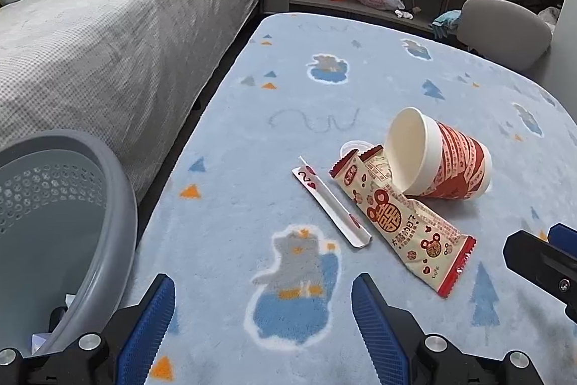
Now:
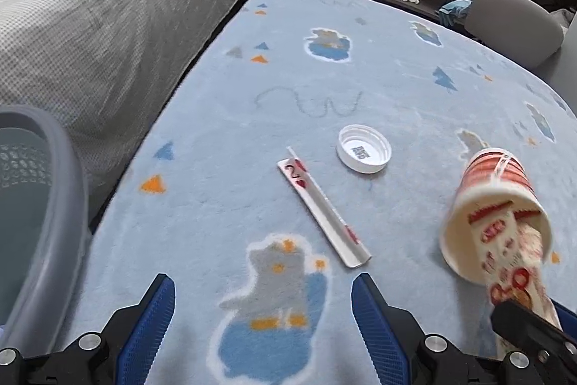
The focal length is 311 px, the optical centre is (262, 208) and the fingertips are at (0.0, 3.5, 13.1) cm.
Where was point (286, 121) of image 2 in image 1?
[296, 136]
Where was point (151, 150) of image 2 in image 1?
[186, 165]
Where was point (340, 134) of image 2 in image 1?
[342, 145]
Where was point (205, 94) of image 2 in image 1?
[227, 118]
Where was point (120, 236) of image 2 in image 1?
[166, 233]
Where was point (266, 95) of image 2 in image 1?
[278, 116]
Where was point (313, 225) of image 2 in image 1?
[324, 217]
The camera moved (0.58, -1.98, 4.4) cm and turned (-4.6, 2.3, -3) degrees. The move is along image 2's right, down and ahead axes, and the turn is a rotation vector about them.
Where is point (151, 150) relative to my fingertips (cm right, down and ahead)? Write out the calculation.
Same point in image 1: (186, 165)
Lens distortion: too large to triangulate
Depth by eye ≈ 20.5 cm
Right of the camera ≈ -7.8 cm
Down from the camera ≈ -4.0 cm
Offset = (right, down, depth) - fingertips = (-7.8, -4.0, 20.5) - (0.0, 3.5, 13.1) = (-7.8, -7.5, 7.4) cm
Is that point where the fingertips would close? no
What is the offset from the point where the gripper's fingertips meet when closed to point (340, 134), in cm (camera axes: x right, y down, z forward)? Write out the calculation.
Same point in image 1: (342, 145)
Lens distortion: too large to triangulate
Depth by eye ≈ 21.8 cm
Right of the camera ≈ 5.7 cm
Down from the camera ≈ -5.4 cm
Offset = (right, down, depth) - fingertips = (5.7, -5.4, 21.8) - (0.0, 3.5, 13.1) = (5.7, -8.9, 8.7) cm
Is that point where the fingertips would close? no
